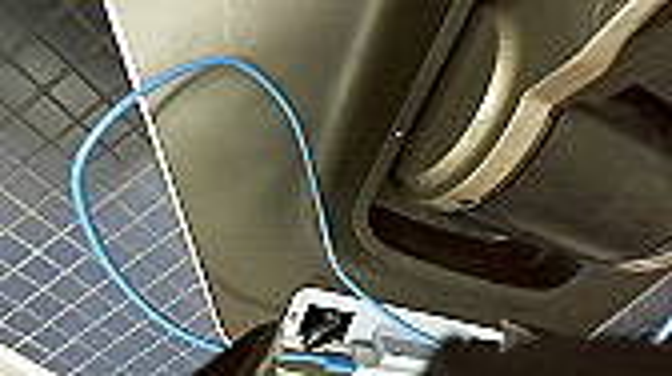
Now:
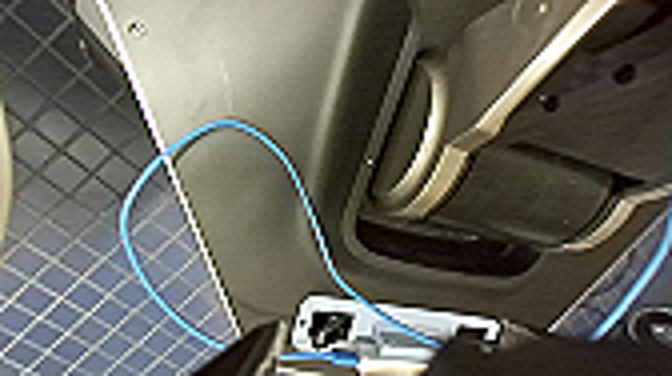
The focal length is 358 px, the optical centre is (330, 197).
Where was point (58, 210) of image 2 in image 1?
[38, 157]
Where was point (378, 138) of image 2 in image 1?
[413, 103]
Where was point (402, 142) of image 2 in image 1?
[445, 111]
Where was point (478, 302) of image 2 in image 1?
[498, 313]
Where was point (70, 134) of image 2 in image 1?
[55, 73]
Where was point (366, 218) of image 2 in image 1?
[382, 204]
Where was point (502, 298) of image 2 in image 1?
[526, 311]
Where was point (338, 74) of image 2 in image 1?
[370, 16]
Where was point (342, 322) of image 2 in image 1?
[339, 321]
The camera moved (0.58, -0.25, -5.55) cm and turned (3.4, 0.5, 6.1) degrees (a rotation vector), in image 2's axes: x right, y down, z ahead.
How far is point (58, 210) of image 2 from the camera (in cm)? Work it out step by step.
In image 1: (38, 157)
Lens distortion: small
Corrected for the turn = (38, 157) rotated by (-3.4, -0.5, -6.1) degrees = (32, 210)
Parallax in x = 32 - 58 = -26 px
Pixels from centre = 32 - 330 = -298 px
Depth = (focal length · move right - pixels from centre · move ahead) / parallax = (358 · 0.58 - (-298) · (-5.55)) / (-26) = (207.64 - 1653.9) / (-26) = -1446.26 / (-26) = 55.6 cm
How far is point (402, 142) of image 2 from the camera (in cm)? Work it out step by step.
In image 1: (445, 111)
Lens distortion: small
Corrected for the turn = (445, 111) rotated by (-3.4, -0.5, -6.1) degrees = (432, 122)
Parallax in x = 432 - 402 = 30 px
Pixels from centre = 432 - 330 = 102 px
Depth = (focal length · move right - pixels from centre · move ahead) / parallax = (358 · 0.58 - 102 · (-5.55)) / 30 = (207.64 - (-566.1)) / 30 = 773.74 / 30 = 25.8 cm
